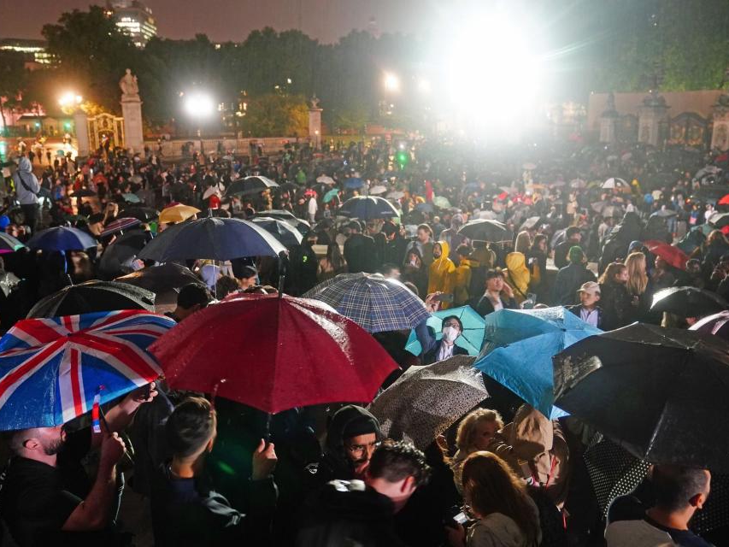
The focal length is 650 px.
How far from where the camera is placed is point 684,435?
9.49 ft

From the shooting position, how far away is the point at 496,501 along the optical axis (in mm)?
3079

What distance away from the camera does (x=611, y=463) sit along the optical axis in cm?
361

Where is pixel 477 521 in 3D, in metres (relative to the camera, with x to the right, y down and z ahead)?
(0.54, 1.18, 3.12)

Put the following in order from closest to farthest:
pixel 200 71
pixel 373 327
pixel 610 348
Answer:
pixel 610 348, pixel 373 327, pixel 200 71

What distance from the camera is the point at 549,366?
4460 millimetres

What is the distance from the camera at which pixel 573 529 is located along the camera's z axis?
3856 mm

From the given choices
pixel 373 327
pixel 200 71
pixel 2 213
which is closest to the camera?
pixel 373 327

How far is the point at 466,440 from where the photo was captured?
13.3ft

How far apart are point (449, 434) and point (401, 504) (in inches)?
81.5

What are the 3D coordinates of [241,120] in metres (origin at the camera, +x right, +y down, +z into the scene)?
(-12.40, -15.36, 65.61)

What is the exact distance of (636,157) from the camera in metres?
35.7

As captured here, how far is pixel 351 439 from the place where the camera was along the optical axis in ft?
11.5

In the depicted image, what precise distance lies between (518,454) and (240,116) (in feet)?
219

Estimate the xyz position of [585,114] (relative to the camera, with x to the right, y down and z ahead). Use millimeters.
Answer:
(22229, -16017, 65879)

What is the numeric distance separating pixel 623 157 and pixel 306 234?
2950cm

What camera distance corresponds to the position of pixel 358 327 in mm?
3871

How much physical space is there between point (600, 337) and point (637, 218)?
8.72 m

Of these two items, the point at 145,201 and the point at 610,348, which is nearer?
the point at 610,348

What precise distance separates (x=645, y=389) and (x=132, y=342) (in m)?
2.79

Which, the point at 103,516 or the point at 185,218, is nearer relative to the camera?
the point at 103,516

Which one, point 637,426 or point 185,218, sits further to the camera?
point 185,218

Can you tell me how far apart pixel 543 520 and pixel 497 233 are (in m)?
7.35
